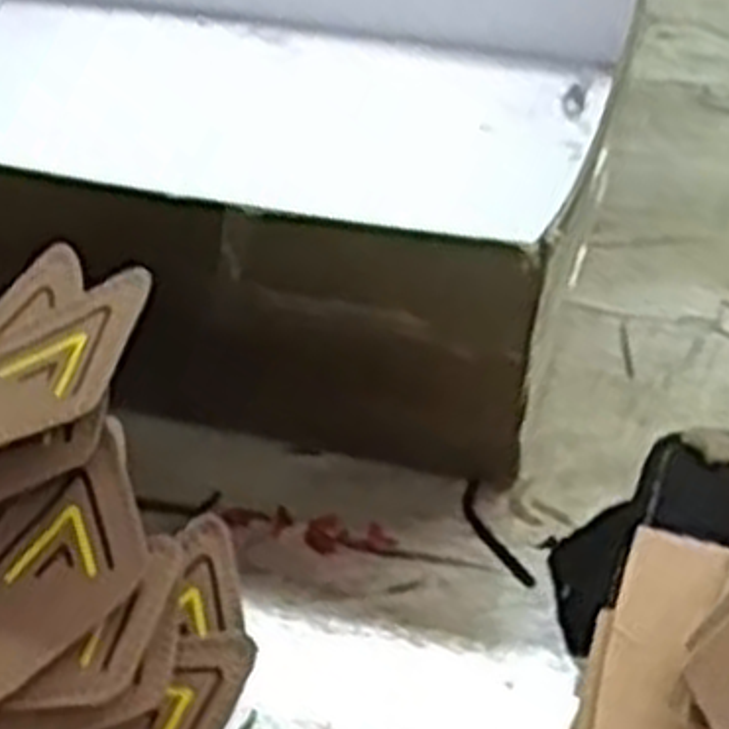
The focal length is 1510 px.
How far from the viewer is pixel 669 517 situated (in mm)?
497

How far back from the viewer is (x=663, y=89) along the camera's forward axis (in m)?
0.730

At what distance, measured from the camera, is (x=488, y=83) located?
2.369 ft

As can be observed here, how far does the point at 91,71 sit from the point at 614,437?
0.347m

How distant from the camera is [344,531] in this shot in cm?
54.3

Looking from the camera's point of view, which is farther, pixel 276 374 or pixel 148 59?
pixel 148 59

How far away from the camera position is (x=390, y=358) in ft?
1.729

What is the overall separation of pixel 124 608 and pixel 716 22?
0.489m

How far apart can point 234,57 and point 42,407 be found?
1.259 feet

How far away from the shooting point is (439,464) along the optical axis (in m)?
0.558

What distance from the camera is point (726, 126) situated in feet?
2.344

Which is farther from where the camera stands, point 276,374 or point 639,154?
point 639,154

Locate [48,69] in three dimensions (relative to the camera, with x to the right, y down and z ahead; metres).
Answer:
(-0.161, -0.149, 0.769)

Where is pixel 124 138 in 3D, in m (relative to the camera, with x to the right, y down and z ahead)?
(-0.119, -0.112, 0.753)

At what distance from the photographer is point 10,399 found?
0.417m

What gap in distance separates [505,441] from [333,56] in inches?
11.28

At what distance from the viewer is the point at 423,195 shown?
2.318 feet

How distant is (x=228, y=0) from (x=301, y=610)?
36.4 centimetres

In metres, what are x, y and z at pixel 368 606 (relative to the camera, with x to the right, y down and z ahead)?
(0.001, 0.084, 0.522)

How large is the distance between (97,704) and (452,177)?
355mm
